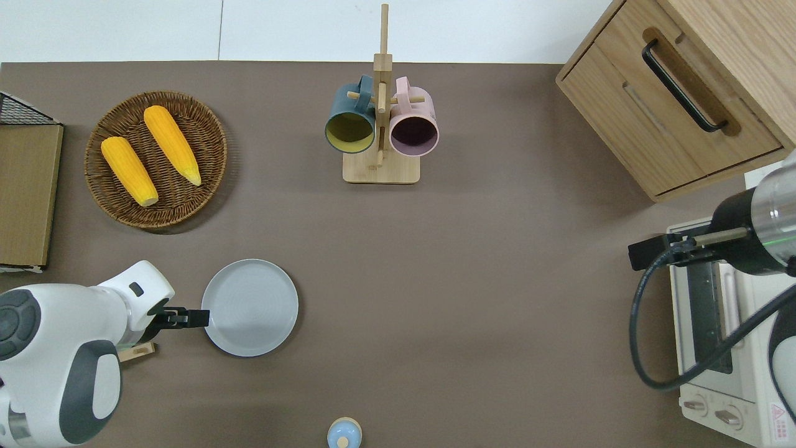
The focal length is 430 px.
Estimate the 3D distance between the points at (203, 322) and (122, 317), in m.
0.173
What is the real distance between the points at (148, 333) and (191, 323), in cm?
6.1
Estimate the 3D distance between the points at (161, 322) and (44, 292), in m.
0.209
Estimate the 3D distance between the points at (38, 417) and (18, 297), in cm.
12.2
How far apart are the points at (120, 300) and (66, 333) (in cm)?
9.8
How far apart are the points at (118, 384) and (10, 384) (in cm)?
10.2
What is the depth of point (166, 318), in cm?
65.5
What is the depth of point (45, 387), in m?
0.435
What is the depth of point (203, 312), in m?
0.699
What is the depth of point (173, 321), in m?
0.663
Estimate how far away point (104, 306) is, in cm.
52.0
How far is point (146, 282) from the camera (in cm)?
57.8
